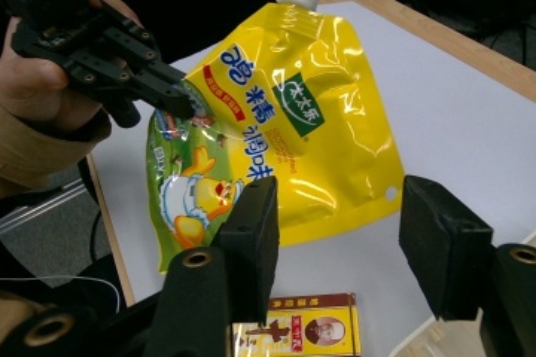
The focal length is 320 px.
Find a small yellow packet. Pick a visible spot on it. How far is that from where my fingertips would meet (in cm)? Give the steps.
Where the fingertips would meet: pixel (337, 197), depth ≈ 11.2 cm
Small yellow packet: pixel (289, 122), depth ≈ 18.0 cm
Ahead = object depth - fingertip depth = 18.0 - 11.2 = 6.8 cm
Right of the fingertips ≈ -2.1 cm
Down from the fingertips ≈ -3.8 cm
Distance = sqrt(ahead^2 + right^2 + down^2) = sqrt(6.8^2 + (-2.1)^2 + (-3.8)^2) = 8.1 cm
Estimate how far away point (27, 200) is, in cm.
130.4
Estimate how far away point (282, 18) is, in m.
0.17
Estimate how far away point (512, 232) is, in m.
0.31
